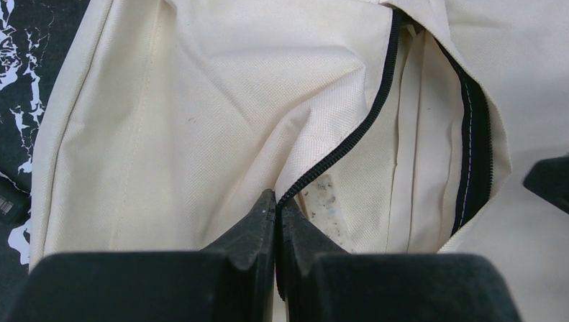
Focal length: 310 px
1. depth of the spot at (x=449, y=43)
17.2 centimetres
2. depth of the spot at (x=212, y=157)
16.7 centimetres
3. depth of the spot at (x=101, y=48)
17.3 centimetres
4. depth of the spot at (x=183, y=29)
18.0 centimetres
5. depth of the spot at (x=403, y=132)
19.5 centimetres
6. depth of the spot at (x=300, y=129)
14.1 centimetres
